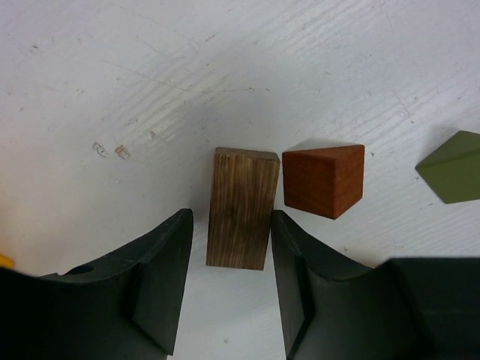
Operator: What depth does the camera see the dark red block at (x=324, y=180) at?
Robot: roughly 12.8 centimetres
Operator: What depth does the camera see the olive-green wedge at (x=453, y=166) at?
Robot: roughly 13.2 centimetres
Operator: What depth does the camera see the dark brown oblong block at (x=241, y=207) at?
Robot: roughly 13.2 centimetres
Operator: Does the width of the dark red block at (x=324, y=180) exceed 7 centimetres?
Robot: no
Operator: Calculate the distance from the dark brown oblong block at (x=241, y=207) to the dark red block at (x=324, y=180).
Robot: roughly 3.8 centimetres
